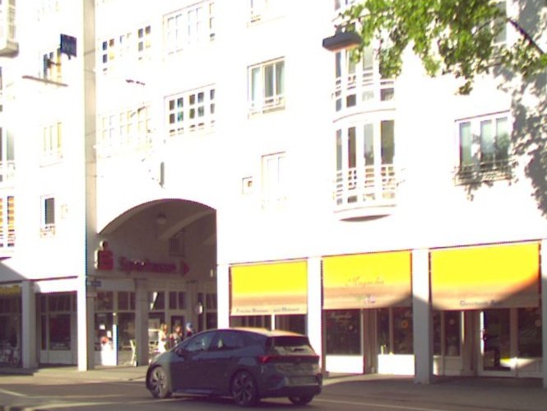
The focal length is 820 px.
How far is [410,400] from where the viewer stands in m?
18.7

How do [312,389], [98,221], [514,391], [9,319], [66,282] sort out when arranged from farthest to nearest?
1. [9,319]
2. [66,282]
3. [98,221]
4. [514,391]
5. [312,389]

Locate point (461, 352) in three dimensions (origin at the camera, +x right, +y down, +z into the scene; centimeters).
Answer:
(540, 413, 2395)

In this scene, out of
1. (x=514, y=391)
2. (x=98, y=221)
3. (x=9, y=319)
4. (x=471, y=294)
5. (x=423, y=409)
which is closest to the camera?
(x=423, y=409)

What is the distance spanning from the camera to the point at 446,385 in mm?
21669

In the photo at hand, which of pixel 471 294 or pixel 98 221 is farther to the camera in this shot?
pixel 98 221

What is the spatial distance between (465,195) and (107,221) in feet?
45.5

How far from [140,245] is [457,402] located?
16.9m

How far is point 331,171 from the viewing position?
23611 millimetres

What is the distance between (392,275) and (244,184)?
5808 mm

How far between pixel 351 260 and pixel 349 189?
1933 millimetres

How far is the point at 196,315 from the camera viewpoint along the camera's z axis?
33970 millimetres

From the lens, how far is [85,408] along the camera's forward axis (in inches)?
595

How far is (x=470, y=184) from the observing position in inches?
834

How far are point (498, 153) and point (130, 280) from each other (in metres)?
15.5

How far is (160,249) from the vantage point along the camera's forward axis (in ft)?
108

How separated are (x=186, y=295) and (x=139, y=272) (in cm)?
321

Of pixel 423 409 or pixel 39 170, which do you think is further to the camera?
pixel 39 170

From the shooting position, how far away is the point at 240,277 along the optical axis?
25193mm

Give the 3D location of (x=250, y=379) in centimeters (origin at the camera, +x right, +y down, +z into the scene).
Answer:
(-43, 322, 1546)

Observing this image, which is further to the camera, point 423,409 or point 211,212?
point 211,212

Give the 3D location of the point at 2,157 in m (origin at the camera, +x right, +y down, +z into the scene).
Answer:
(-11.78, -2.04, 35.21)

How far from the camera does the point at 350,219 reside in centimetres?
2288
